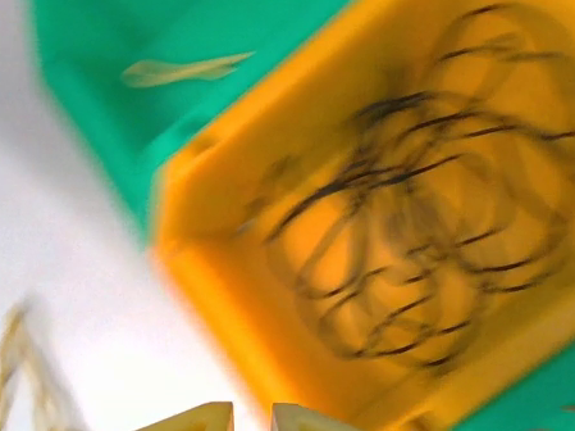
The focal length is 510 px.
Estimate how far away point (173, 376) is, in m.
0.255
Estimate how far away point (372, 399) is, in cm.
21.5
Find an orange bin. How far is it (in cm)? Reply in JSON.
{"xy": [421, 207], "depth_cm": 22.2}
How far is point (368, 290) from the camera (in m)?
0.224
